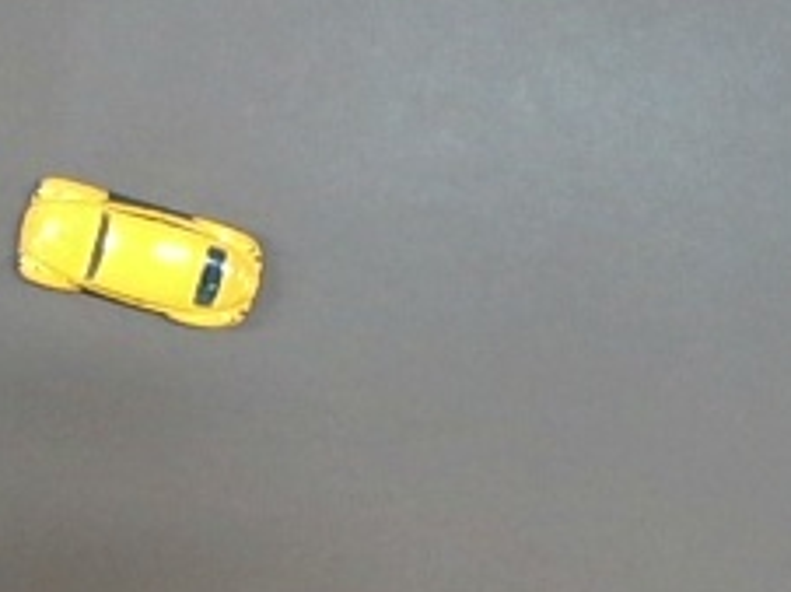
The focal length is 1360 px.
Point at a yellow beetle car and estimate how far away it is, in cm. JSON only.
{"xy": [187, 267], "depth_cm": 57.6}
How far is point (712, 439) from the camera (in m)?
0.614
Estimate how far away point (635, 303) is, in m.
0.608
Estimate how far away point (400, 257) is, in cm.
60.6
